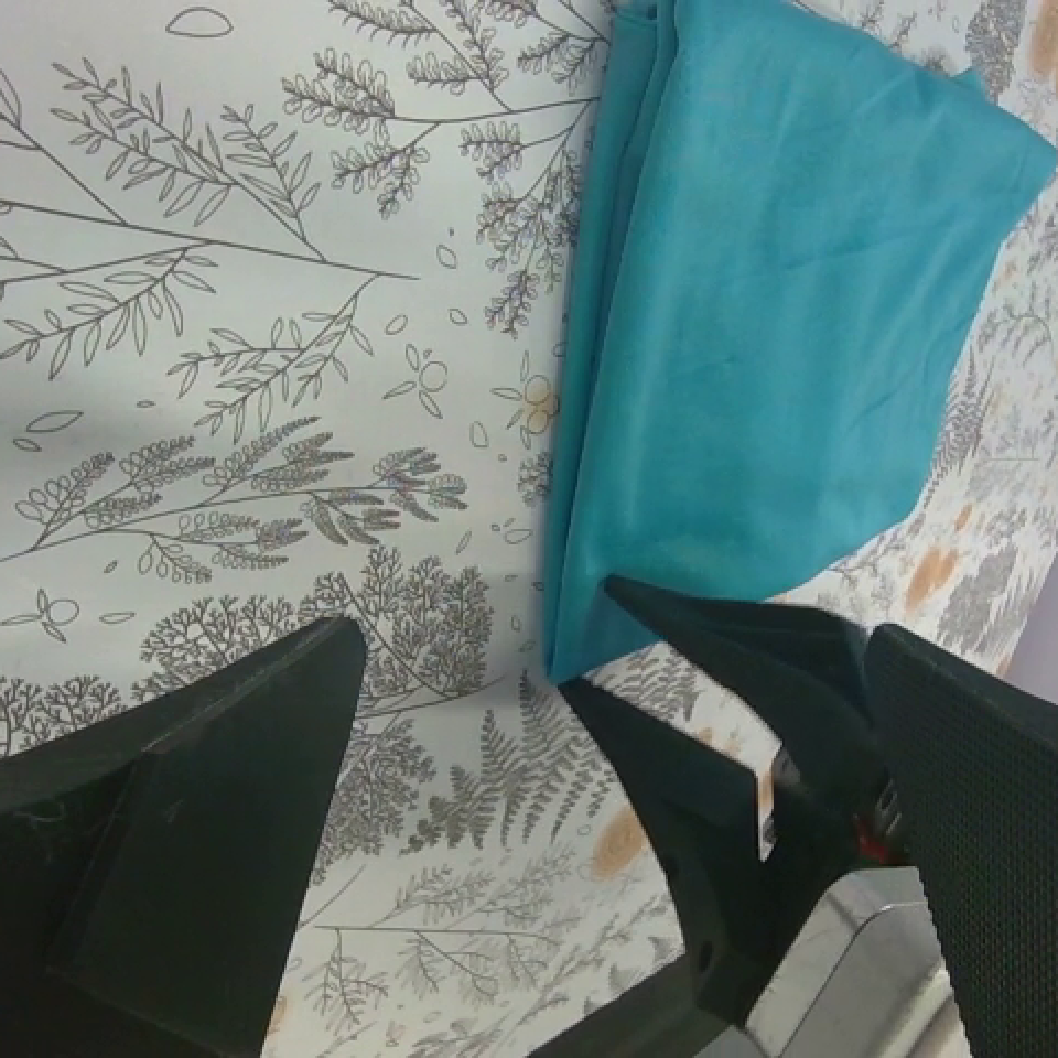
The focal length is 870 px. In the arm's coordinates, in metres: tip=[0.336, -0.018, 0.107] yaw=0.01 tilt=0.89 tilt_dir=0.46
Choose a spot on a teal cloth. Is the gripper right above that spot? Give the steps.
Teal cloth: at (805, 199)
Where the gripper would land: (315, 476)
Error right in the image ≈ 0.167 m
Error up in the image ≈ 0.044 m
Image right, in the arm's axes = (cos(yaw), sin(yaw)) = (cos(0.01), sin(0.01)) = (1.000, 0.010)
Image up, in the arm's axes = (-sin(yaw), cos(yaw)) = (-0.010, 1.000)
Move = error right · image right + error up · image up = 0.167 · (1.000, 0.010) + 0.044 · (-0.010, 1.000) = (0.167, 0.046) m
Target = tip + move = (0.336, -0.018) + (0.167, 0.046) = (0.503, 0.028) m
Length of the move = √(0.167² + 0.046²) = 0.173 m
Lined up (within 0.02 m)? 0.173 ≥ 0.02, so no
